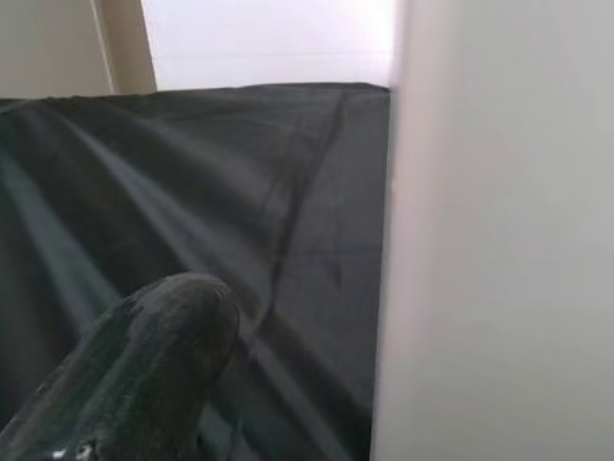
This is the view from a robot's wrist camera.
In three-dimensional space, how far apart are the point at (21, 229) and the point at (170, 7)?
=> Approx. 0.312 m.
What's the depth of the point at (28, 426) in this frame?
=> Approx. 0.062 m.
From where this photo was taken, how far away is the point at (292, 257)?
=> Approx. 0.273 m.
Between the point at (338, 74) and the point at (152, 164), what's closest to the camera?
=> The point at (152, 164).
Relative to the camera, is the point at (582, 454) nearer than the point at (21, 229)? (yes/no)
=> Yes.
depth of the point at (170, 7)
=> Approx. 0.552 m.
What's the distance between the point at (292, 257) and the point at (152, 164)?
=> Approx. 0.203 m.
